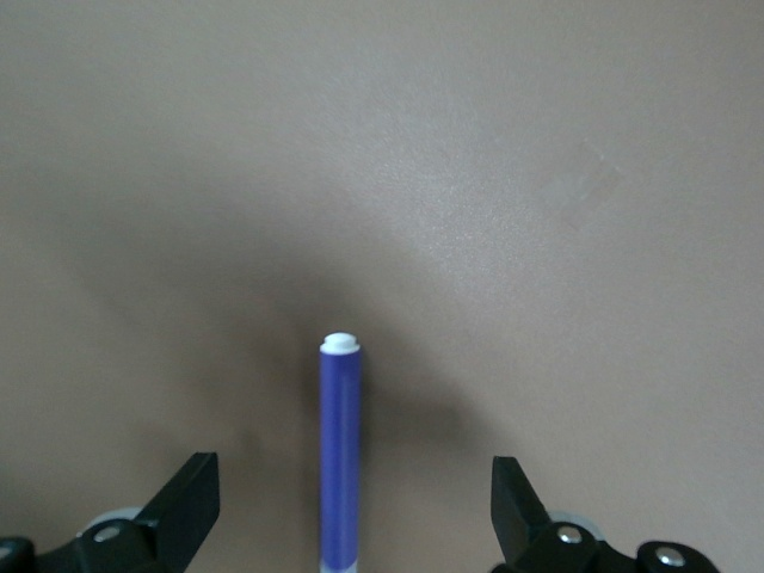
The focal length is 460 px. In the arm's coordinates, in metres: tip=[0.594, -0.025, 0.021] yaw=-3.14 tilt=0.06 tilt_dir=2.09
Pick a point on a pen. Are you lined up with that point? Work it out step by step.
Pen: at (340, 458)
Going straight down, the gripper lands at: (357, 452)
Gap right in the image ≈ -0.006 m
Gap up in the image ≈ -0.002 m
Image right, in the arm's axes = (cos(yaw), sin(yaw)) = (cos(-3.14), sin(-3.14)) = (-1.000, -0.002)
Image up, in the arm's axes = (-sin(yaw), cos(yaw)) = (0.002, -1.000)
Move = gap right · image right + gap up · image up = -0.006 · (-1.000, -0.002) + (-0.002) · (0.002, -1.000) = (0.006, 0.002) m
Goal = tip + move = (0.594, -0.025) + (0.006, 0.002) = (0.600, -0.023) m
Distance to move = √(0.006² + 0.002²) = 0.006 m
Lined up (within 0.02 m)? 0.006 < 0.02, so yes
